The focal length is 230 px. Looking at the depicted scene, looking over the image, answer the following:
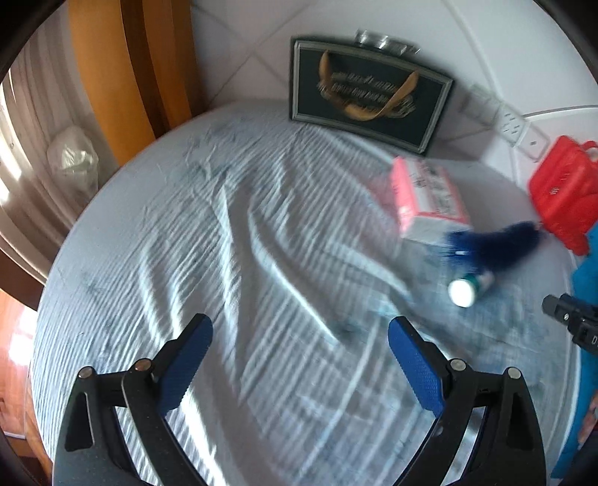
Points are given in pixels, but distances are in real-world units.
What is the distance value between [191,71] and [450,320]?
0.701 meters

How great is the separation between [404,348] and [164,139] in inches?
19.95

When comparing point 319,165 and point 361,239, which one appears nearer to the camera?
point 361,239

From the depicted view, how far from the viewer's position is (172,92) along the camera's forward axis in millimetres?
392

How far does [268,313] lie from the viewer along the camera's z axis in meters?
0.211

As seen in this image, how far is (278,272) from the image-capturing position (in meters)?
0.234

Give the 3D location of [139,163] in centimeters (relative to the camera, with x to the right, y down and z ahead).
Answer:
(-29.4, -16.1, 32.9)

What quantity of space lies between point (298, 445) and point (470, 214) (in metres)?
0.390

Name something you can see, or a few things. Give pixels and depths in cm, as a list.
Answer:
- brush [493, 247]: 22.0 cm

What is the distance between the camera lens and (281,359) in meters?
0.189

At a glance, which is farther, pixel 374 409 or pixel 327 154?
pixel 327 154

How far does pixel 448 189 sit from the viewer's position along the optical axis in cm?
24.1

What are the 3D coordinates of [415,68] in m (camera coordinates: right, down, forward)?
(0.174, -0.269, 0.226)

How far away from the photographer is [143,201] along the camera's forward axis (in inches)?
10.95

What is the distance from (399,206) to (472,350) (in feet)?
0.669

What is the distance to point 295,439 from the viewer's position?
0.150 m

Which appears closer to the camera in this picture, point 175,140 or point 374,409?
point 374,409

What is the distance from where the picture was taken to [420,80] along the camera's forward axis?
238mm
